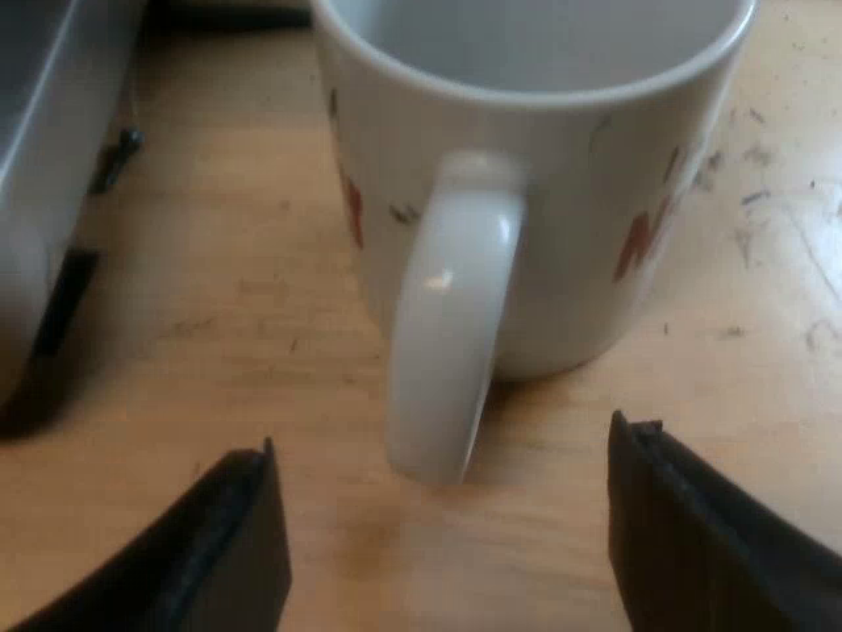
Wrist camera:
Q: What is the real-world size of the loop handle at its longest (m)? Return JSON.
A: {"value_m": 0.060}
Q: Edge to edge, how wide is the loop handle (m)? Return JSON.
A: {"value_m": 0.017}
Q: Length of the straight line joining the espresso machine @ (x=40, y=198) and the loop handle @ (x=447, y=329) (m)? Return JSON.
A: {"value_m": 0.119}
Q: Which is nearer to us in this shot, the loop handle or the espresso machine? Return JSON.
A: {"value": "loop handle"}
